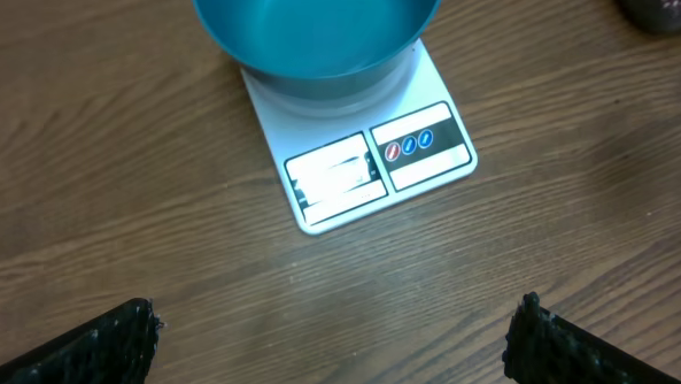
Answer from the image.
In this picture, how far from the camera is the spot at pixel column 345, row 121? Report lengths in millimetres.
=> Approx. 299 millimetres
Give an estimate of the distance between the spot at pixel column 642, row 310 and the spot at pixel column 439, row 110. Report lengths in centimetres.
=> Approx. 21.6 centimetres
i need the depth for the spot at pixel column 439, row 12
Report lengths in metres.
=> Approx. 0.350 metres
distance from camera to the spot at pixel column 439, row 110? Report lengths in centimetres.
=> Approx. 30.2 centimetres
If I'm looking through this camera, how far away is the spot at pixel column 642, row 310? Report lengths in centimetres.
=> Approx. 28.1 centimetres
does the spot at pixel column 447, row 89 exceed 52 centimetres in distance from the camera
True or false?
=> False
